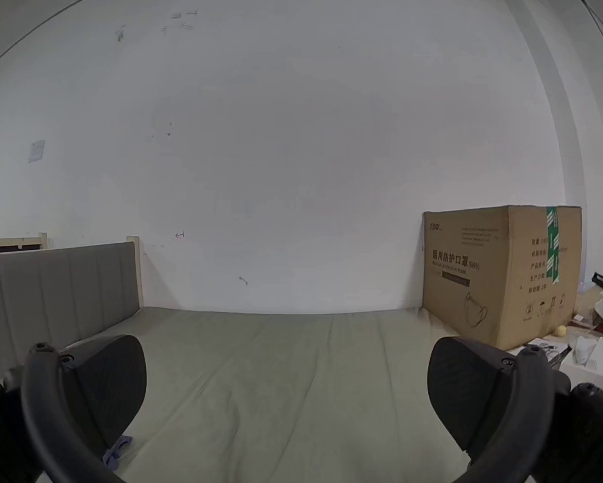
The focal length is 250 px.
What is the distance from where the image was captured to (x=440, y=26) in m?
1.141

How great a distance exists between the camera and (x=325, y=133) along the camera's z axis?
1.184 meters

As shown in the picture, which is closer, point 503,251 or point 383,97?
point 503,251

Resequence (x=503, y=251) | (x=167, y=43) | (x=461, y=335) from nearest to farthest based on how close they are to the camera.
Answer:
1. (x=503, y=251)
2. (x=461, y=335)
3. (x=167, y=43)

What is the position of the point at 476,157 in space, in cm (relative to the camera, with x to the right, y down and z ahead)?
(104.3, -46.3, 121.2)

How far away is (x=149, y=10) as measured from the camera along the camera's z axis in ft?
3.478

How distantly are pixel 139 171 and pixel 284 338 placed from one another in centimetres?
113.3

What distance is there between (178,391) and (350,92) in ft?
4.811

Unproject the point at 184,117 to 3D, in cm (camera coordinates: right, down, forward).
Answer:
(-62.6, -65.4, 115.2)

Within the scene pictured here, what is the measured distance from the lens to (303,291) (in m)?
1.234

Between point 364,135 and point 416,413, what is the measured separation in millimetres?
1186

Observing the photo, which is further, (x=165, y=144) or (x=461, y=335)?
(x=165, y=144)

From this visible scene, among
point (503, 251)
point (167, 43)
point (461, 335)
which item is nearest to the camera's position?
point (503, 251)

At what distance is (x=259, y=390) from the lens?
59.6cm

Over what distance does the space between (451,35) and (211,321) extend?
2.290 metres

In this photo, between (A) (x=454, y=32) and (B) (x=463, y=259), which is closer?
(B) (x=463, y=259)

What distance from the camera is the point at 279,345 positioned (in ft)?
2.870

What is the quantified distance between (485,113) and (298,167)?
1.264 m

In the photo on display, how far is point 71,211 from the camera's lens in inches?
45.27

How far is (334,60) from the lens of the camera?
1.154m

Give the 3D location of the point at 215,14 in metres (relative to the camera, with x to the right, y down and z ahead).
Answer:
(-0.533, -1.432, 1.099)

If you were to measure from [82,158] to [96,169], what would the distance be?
16.6 cm

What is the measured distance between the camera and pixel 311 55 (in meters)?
1.149
